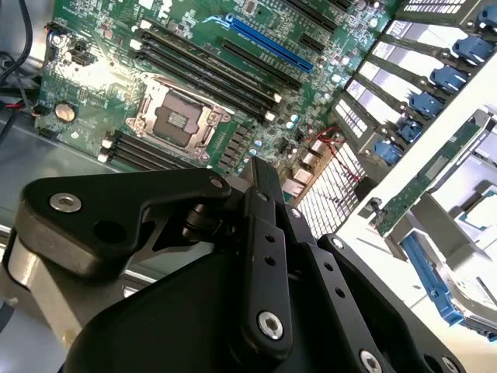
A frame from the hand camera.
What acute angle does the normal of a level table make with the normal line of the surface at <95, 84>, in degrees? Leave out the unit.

4

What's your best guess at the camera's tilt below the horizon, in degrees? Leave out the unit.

56

